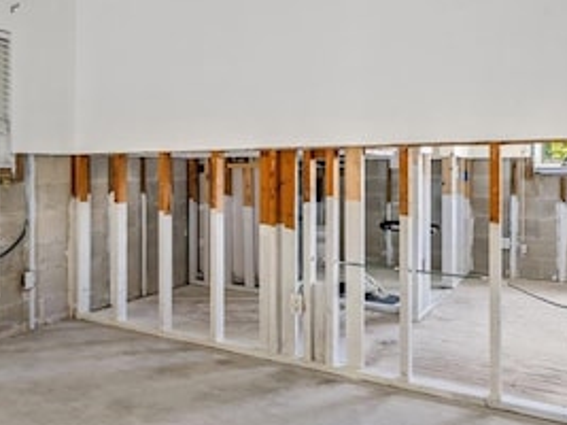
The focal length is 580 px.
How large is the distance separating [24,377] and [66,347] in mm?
568

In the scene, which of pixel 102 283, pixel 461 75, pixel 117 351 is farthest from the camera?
pixel 102 283

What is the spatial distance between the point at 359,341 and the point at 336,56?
1.64 meters

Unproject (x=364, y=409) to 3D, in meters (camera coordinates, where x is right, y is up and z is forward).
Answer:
(0.37, -0.98, 3.13)

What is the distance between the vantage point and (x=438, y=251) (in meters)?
7.37

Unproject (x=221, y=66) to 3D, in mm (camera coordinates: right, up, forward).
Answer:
(-421, 952, 3742)

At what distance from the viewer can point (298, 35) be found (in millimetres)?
3511

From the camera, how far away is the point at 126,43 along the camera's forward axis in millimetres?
4062

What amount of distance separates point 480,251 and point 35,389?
5796 millimetres

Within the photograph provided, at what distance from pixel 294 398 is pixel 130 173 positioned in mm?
2675

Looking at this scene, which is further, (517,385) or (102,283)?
(102,283)

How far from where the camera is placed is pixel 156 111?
13.1 feet

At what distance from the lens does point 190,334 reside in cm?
409

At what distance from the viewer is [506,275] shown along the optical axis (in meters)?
7.23

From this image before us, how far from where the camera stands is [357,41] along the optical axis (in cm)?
336

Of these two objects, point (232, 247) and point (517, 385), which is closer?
point (517, 385)

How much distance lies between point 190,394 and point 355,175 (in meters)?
1.53

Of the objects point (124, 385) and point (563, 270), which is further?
point (563, 270)

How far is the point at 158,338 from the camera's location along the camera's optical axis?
4066 millimetres

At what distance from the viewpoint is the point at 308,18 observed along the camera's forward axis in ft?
11.4

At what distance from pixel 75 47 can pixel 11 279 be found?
1.83 meters

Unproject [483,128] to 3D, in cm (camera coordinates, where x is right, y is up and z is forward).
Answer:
(96, 43, 315)

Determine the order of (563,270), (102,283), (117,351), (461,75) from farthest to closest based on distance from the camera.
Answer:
(563,270)
(102,283)
(117,351)
(461,75)
